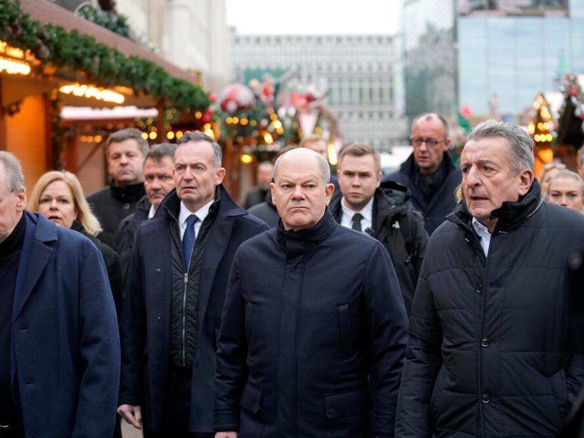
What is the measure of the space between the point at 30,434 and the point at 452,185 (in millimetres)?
4572

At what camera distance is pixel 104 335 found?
14.0 feet

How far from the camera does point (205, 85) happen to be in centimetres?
2547

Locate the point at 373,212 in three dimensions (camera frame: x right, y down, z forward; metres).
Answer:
(0.61, -0.05, 6.70)

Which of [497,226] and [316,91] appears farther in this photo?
[316,91]

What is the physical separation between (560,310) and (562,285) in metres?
0.10

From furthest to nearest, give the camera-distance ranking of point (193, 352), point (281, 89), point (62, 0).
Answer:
point (281, 89) > point (62, 0) > point (193, 352)

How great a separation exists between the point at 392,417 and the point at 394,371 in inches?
8.3

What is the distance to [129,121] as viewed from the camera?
583 inches

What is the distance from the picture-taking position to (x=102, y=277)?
14.4 ft

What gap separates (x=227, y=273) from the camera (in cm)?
532

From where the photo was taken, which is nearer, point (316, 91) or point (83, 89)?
point (83, 89)

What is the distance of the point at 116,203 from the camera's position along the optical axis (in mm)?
7887

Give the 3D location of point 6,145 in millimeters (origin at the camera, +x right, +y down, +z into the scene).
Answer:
(-3392, -871, 10727)

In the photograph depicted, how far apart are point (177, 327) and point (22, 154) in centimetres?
709

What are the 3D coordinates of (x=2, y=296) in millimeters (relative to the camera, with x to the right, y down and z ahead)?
(-1335, 356, 4164)

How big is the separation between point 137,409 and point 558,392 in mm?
2658

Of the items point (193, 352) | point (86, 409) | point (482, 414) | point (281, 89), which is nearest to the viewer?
point (482, 414)

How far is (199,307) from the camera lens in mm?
5199

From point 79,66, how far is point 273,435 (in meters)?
5.47

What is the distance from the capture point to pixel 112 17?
1107cm

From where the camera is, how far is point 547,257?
3572 mm

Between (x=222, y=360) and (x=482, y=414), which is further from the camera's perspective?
(x=222, y=360)
